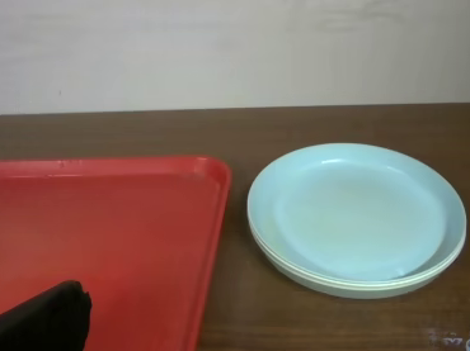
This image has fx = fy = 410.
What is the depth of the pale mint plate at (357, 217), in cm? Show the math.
Real size ≈ 18.3 cm
Opposite edges: (248, 200), (465, 232)
Apparent size = √((465 − 248)² + (232 − 200)²) = 219 px
Distance = focal length × real size ÷ apparent size = 410 × 18.3 ÷ 219 = 34.3 cm
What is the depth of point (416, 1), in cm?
53.6
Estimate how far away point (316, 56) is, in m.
0.576
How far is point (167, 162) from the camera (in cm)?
45.8
